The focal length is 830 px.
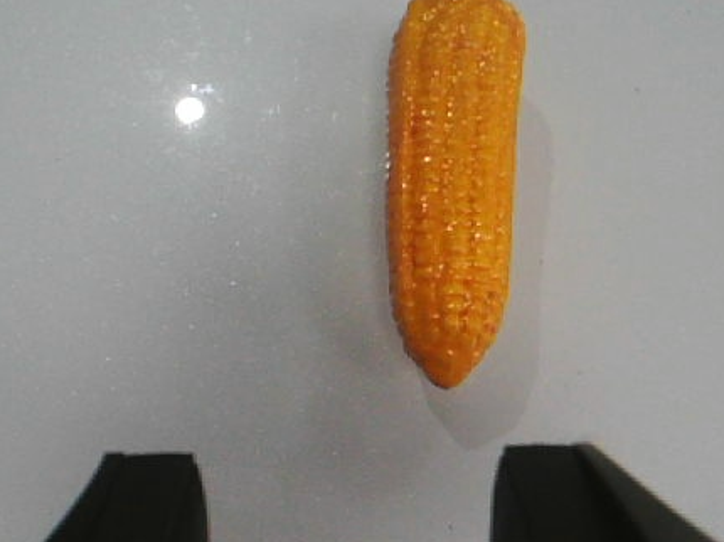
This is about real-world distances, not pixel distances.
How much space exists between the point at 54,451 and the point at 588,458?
8.71 inches

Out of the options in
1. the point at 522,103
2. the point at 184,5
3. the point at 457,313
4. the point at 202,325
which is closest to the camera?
the point at 457,313

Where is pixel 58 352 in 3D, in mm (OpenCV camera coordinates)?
(-107, 29, 289)

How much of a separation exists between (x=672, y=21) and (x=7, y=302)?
0.876 feet

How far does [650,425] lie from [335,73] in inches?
6.68

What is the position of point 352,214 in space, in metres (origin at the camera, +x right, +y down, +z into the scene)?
(-0.003, -0.020, 0.301)

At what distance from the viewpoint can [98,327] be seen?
0.957 feet

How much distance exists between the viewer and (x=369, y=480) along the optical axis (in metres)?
0.271

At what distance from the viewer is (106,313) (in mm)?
293

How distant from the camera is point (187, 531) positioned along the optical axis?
0.322 feet

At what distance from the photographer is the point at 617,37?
31.9cm

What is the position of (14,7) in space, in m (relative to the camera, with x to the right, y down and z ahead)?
(-0.142, -0.107, 0.337)

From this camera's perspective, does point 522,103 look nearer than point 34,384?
No

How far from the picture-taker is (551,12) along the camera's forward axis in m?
0.324

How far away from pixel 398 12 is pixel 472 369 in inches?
5.93

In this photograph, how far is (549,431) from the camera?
0.897 ft

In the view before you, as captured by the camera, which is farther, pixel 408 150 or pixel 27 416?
pixel 27 416

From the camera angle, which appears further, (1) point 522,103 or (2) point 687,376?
(1) point 522,103

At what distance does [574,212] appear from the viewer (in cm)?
29.7

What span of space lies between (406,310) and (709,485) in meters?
0.111

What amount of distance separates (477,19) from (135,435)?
178mm

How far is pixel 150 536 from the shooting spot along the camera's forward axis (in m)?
0.089

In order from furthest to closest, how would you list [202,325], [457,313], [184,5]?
[184,5] > [202,325] > [457,313]
